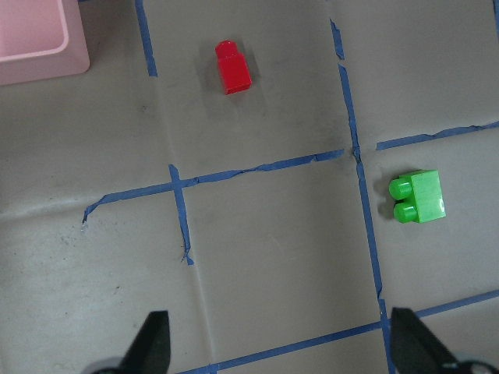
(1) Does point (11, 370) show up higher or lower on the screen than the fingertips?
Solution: Lower.
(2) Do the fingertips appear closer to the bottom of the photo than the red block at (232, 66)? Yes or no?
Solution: Yes.
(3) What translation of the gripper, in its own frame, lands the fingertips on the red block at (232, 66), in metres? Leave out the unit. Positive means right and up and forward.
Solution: [-0.034, +0.168, +0.281]
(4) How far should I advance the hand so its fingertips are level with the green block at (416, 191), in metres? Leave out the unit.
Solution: 0.303
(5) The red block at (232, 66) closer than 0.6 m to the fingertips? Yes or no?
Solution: Yes.
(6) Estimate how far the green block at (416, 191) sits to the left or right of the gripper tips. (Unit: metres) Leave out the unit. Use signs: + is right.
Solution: +0.196
